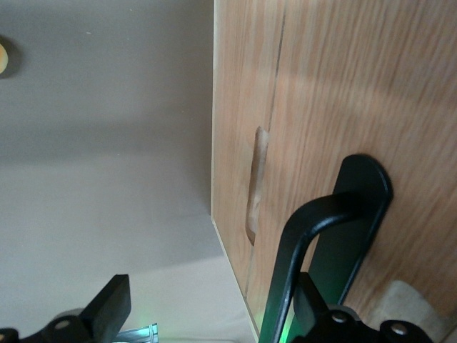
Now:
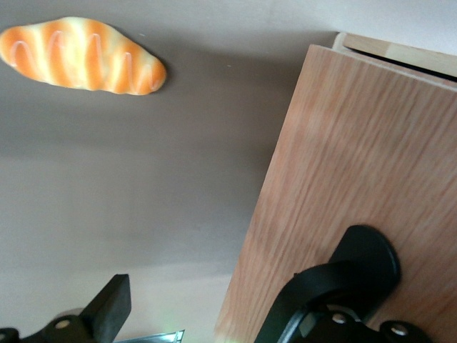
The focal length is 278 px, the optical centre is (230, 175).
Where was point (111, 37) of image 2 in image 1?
out of view
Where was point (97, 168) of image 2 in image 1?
out of view
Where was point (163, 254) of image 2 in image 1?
[101, 250]
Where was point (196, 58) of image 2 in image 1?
[42, 28]
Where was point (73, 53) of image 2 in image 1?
out of view
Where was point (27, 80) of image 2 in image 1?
out of view
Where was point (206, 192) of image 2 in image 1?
[122, 179]
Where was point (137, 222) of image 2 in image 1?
[56, 220]
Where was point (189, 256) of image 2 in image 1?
[132, 248]
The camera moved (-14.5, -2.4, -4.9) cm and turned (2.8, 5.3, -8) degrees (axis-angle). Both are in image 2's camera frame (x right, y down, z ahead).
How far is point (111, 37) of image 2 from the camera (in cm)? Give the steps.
Match in image 1: out of view, so can't triangulate
Estimated depth ≈ 24.5 cm
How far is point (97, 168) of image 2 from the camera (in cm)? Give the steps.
Match in image 1: out of view, so can't triangulate
Estimated depth ≈ 33.5 cm
